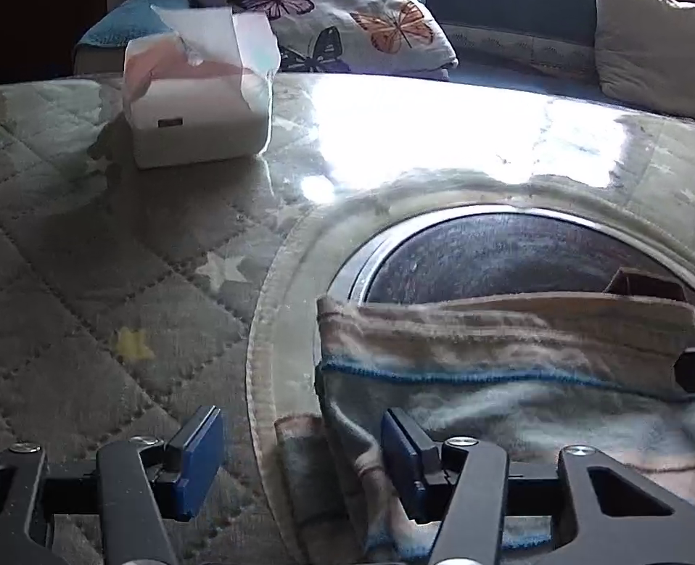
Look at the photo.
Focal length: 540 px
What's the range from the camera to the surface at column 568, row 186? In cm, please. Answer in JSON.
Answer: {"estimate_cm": 35.4}
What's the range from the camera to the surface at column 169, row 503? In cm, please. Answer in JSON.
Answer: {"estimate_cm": 9.3}
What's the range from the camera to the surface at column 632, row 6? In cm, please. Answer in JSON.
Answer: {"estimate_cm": 154.1}
